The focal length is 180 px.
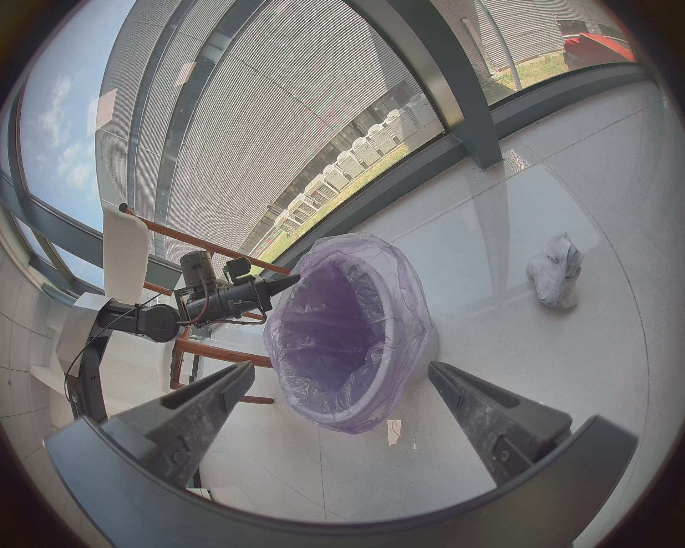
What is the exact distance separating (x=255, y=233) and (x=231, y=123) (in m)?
0.486

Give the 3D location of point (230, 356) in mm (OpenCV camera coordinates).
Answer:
(-258, 187, 371)

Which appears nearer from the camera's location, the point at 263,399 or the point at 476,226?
the point at 476,226

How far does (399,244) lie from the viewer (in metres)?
0.494

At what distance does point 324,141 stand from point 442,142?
1.124ft

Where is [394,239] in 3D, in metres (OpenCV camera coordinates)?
(0.151, -0.101, 0.510)

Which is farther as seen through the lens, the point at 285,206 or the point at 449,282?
the point at 285,206

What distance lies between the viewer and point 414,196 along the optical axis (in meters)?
0.502

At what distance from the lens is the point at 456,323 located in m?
0.329

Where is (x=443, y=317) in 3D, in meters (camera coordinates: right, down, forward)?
(0.213, 0.088, 0.353)

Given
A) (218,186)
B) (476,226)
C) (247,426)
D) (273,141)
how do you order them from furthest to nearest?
(247,426) > (218,186) > (273,141) > (476,226)

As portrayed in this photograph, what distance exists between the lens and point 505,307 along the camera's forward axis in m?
0.269

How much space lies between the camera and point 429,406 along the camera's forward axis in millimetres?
302

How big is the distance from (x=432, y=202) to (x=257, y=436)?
1174 mm

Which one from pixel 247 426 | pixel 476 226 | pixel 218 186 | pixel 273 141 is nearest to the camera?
pixel 476 226

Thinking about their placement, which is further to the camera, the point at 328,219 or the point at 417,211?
the point at 328,219

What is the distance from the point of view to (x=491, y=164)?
34.1 centimetres

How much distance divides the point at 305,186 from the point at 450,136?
0.490m

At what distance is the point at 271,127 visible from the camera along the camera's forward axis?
41.7cm

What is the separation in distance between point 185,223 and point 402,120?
951 millimetres

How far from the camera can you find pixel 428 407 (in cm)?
30.1

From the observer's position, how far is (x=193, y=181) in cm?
52.0

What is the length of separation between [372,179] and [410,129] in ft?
0.654
